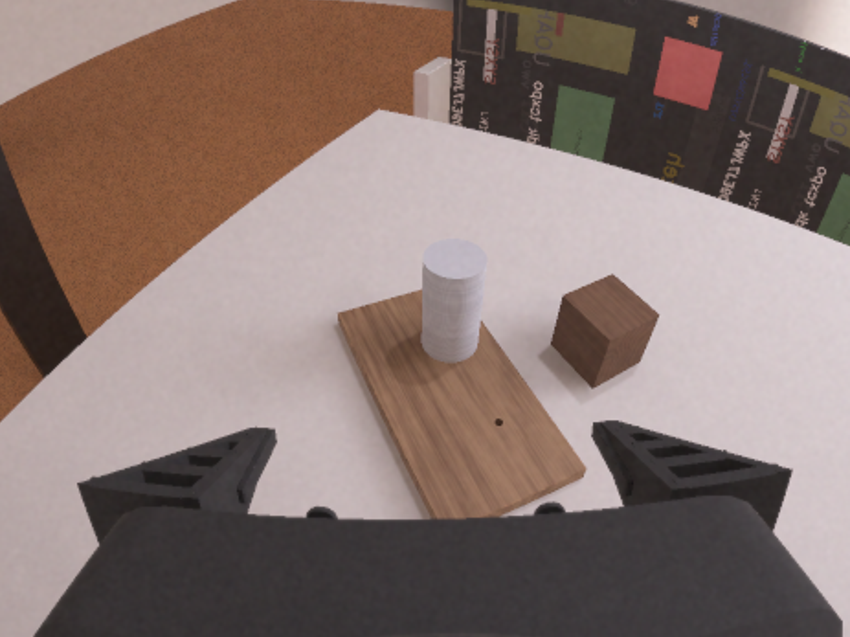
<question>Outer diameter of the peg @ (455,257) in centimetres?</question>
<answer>3 centimetres</answer>
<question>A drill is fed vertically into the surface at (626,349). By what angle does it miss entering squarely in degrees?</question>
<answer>90°</answer>
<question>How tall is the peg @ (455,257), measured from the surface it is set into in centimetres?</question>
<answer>6 centimetres</answer>
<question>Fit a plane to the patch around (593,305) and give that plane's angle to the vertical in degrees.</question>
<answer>90°</answer>
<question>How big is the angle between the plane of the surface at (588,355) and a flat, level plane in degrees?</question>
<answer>90°</answer>
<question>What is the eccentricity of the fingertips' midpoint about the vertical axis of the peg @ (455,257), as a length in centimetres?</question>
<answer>13 centimetres</answer>
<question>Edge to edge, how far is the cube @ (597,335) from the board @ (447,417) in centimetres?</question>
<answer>3 centimetres</answer>
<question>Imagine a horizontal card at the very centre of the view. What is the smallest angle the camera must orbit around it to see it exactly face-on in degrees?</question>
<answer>45°</answer>
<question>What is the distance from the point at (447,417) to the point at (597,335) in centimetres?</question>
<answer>9 centimetres</answer>
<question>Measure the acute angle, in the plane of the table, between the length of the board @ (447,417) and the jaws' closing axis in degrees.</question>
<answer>67°</answer>
